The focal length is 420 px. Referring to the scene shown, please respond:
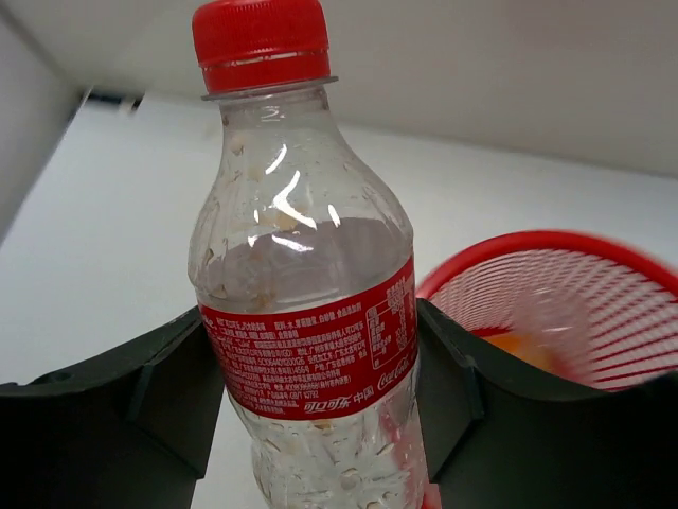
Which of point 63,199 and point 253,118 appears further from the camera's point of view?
point 63,199

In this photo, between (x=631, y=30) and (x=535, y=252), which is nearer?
(x=535, y=252)

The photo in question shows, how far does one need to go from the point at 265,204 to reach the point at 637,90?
51.5cm

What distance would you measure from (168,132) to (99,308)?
31.1 centimetres

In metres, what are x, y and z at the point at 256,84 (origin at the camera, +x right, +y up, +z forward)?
(-0.019, 0.040, 0.093)

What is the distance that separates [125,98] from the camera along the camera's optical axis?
745 millimetres

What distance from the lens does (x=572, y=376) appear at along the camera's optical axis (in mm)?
433

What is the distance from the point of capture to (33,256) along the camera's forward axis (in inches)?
25.68

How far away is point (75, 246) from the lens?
25.48 inches

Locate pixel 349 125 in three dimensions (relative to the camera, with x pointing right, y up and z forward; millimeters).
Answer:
(15, 207, 635)

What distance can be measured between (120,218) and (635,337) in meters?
0.685

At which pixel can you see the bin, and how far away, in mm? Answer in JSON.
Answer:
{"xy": [572, 298], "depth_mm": 374}

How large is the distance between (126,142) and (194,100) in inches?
5.40

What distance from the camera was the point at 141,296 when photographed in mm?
600

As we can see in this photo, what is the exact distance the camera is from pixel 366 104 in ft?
1.910

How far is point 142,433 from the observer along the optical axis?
0.079 metres

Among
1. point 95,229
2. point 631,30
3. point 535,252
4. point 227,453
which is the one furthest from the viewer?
point 95,229

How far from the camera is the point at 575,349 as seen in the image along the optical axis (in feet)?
1.361

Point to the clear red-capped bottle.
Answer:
(302, 308)
